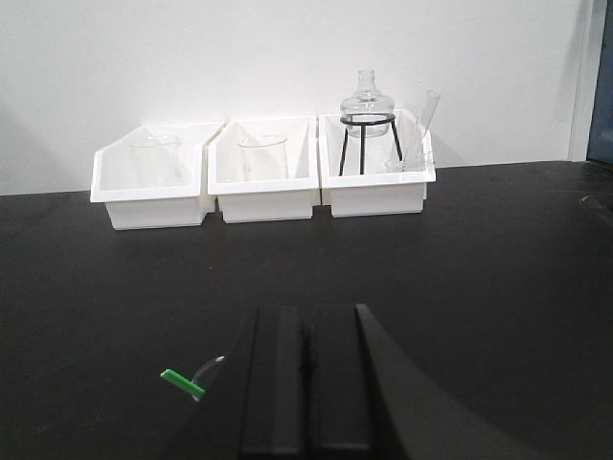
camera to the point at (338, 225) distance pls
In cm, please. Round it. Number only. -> 65
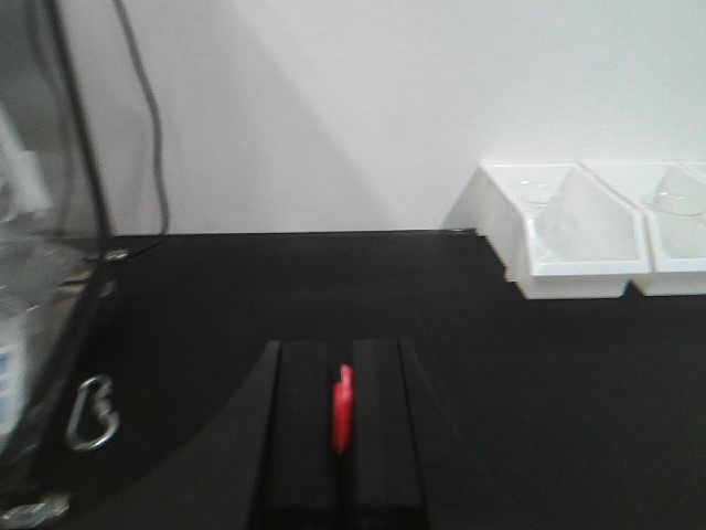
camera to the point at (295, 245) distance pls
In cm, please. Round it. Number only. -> 84
